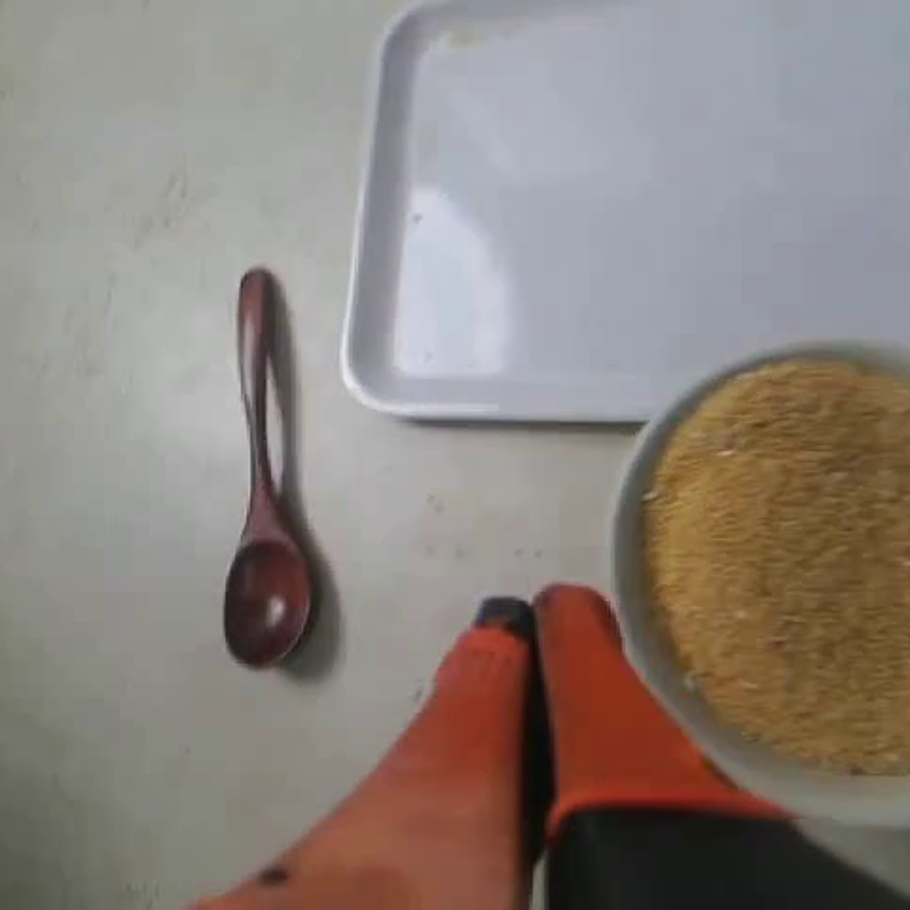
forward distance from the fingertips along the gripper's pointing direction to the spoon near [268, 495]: 25 centimetres
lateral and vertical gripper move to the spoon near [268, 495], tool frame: left 10 centimetres / down 9 centimetres
